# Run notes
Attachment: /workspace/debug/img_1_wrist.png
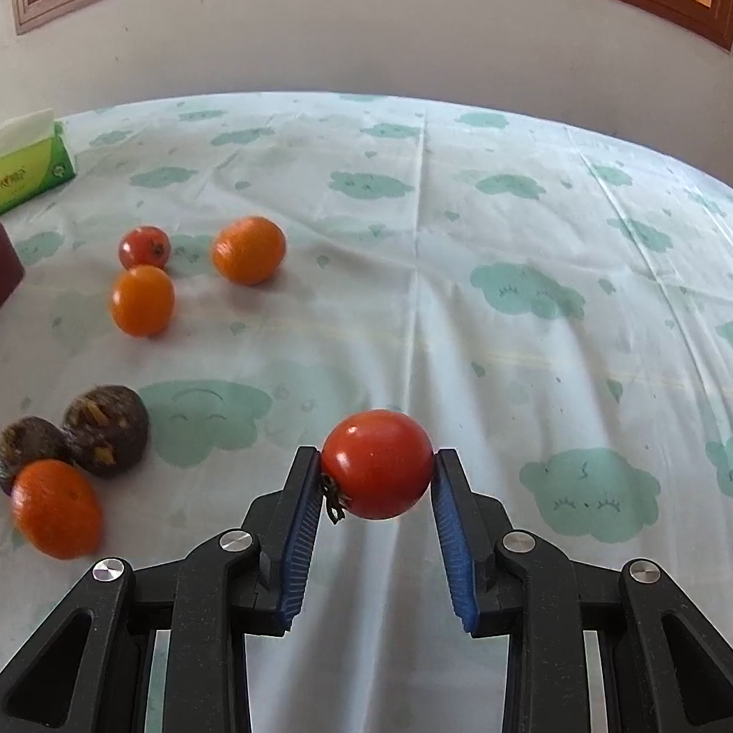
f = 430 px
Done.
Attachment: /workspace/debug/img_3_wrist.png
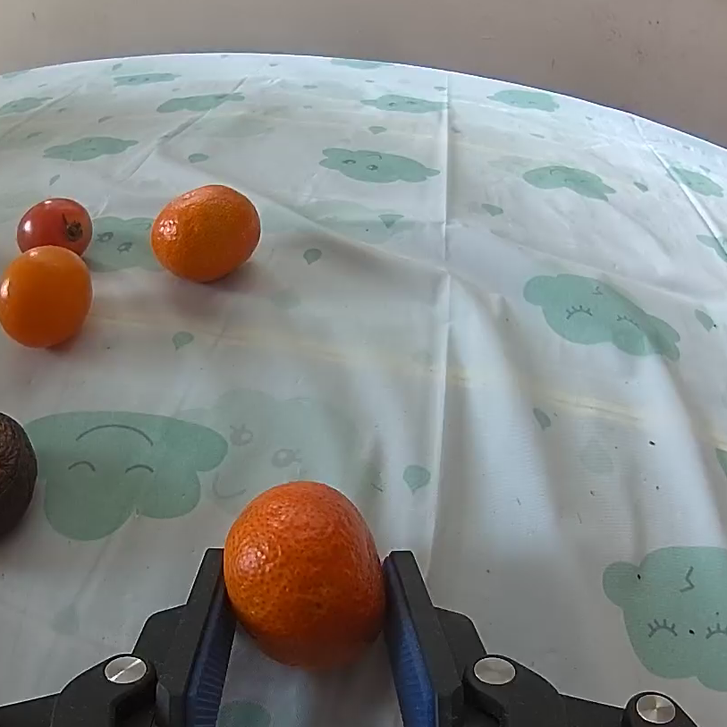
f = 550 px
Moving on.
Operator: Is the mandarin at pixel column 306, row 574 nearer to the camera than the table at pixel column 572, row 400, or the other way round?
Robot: the mandarin
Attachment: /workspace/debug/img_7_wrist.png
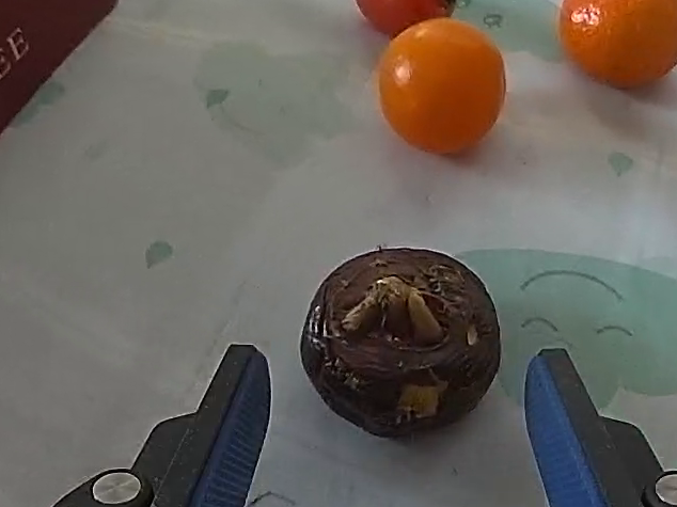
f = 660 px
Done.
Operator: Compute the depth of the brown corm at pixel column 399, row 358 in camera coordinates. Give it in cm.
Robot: 11.9 cm
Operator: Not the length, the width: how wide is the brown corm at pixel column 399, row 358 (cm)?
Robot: 3.9 cm
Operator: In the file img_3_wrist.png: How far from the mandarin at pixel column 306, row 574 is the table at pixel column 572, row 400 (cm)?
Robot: 11.8 cm
